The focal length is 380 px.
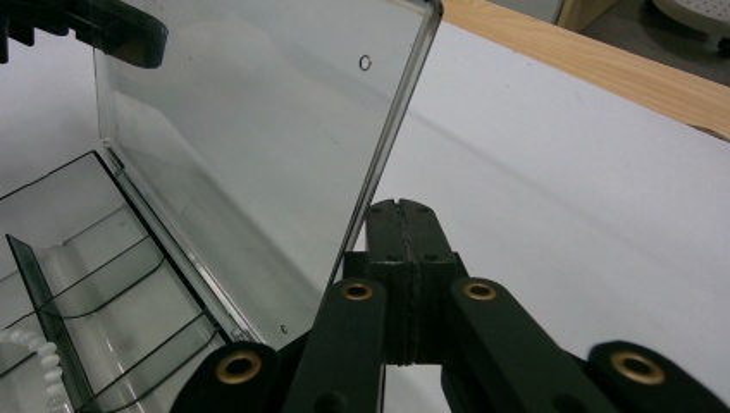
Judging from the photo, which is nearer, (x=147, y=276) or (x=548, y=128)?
(x=147, y=276)

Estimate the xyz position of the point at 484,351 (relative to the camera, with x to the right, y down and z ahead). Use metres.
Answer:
(0.018, 0.022, 0.056)

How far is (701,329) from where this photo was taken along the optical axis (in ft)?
0.562

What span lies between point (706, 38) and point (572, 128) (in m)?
1.557

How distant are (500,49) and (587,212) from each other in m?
0.170

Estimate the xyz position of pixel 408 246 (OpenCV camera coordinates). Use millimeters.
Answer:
(10, 9, 85)

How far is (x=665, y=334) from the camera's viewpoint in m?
0.171

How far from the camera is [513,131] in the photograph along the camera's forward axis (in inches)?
10.08

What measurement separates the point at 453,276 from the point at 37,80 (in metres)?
0.433

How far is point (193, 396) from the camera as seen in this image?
0.050 meters

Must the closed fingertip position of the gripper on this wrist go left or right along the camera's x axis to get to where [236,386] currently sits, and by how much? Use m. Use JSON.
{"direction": "left", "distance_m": 0.027}

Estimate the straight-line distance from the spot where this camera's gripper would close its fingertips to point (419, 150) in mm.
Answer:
149

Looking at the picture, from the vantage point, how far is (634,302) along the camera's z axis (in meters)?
0.181

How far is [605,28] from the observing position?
1.375 meters

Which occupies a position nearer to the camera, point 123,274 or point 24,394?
point 24,394

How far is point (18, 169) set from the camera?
27.0cm

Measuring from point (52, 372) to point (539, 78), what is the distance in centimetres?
35.4

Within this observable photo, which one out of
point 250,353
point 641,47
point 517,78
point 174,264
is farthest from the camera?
point 641,47

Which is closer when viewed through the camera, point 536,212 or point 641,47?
point 536,212

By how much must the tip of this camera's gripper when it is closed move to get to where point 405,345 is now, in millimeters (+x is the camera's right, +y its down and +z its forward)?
(0, 22, -35)

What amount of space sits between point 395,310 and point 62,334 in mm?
189

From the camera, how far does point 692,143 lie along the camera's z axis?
0.779ft

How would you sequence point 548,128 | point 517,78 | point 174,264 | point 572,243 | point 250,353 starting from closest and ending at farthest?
1. point 250,353
2. point 174,264
3. point 572,243
4. point 548,128
5. point 517,78

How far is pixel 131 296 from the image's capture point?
0.661 ft

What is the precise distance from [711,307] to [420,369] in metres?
0.142

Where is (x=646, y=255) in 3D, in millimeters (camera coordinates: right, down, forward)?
(148, 26, 194)

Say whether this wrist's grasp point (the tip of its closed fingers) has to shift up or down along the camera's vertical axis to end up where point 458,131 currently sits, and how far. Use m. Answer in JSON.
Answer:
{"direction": "up", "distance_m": 0.058}
